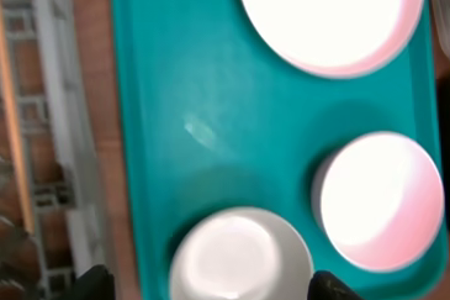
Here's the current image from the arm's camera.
(1) Suppose the fingers open to 9 inches. Is the pink bowl at (x=377, y=182) narrow enough to slip between them? Return JSON.
Solution: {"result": true}
(2) To sit in the horizontal centre of the image, should the pink bowl at (x=377, y=182) move right or left? Return JSON.
Solution: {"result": "left"}
